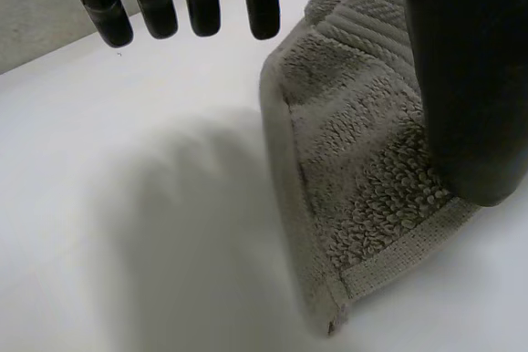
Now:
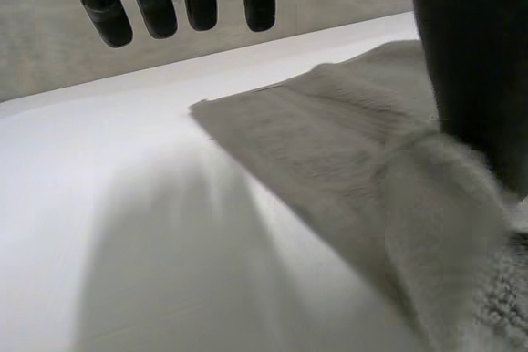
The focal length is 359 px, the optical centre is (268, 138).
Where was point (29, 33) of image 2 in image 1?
out of view
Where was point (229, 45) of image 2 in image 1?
[41, 50]
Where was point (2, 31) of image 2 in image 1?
out of view
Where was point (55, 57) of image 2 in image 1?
out of view
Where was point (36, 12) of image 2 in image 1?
out of view
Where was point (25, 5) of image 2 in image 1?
out of view
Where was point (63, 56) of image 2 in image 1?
out of view
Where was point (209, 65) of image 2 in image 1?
[19, 77]
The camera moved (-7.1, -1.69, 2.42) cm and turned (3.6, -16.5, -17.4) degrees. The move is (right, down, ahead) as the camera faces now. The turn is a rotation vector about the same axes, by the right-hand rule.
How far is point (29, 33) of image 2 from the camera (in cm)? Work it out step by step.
Match in image 1: out of view, so can't triangulate
Estimated depth ≈ 55.8 cm
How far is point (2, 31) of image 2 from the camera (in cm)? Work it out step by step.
Match in image 1: out of view, so can't triangulate
Estimated depth ≈ 54.6 cm
